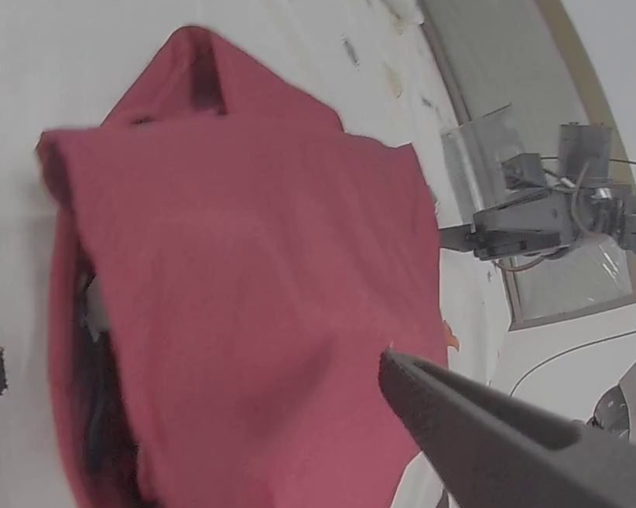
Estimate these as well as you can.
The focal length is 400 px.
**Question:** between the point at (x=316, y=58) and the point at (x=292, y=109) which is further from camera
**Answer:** the point at (x=316, y=58)

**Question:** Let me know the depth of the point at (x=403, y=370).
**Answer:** ~10.1 cm

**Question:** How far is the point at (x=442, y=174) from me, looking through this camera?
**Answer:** ~70.3 cm

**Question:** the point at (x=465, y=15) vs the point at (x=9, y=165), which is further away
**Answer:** the point at (x=465, y=15)

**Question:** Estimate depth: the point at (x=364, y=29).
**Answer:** ~53.1 cm

